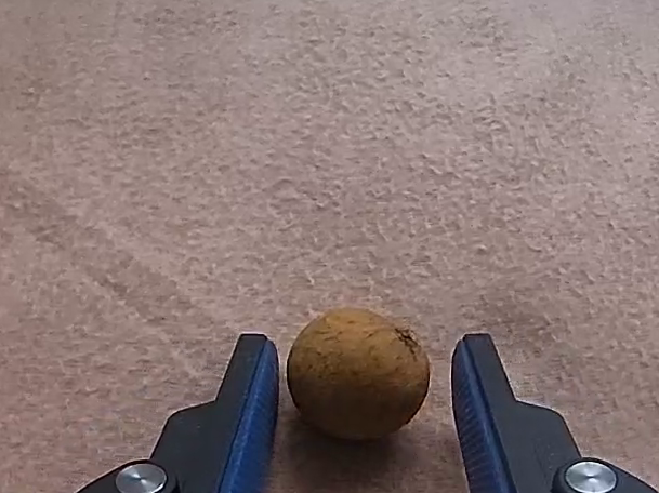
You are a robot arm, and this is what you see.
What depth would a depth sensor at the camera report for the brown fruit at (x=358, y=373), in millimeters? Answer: 108 mm
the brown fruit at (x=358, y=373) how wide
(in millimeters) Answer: 25 mm
